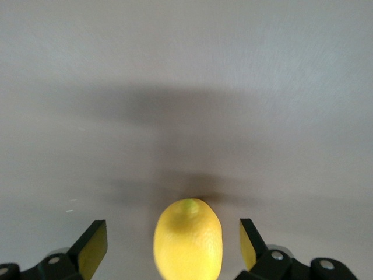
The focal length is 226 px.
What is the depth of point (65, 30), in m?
0.209
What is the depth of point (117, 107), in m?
0.218
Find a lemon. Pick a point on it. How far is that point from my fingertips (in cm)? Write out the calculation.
Where the fingertips would meet: pixel (173, 223), depth ≈ 16.4 cm
Lemon: pixel (187, 239), depth ≈ 18.0 cm
Forward = object depth - fingertip depth = 18.0 - 16.4 = 1.6 cm
Right of the fingertips ≈ 1.1 cm
Down from the fingertips ≈ 1.9 cm
Total distance = √(forward² + right² + down²) = √(1.6² + 1.1² + 1.9²) = 2.7 cm
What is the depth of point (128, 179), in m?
0.234
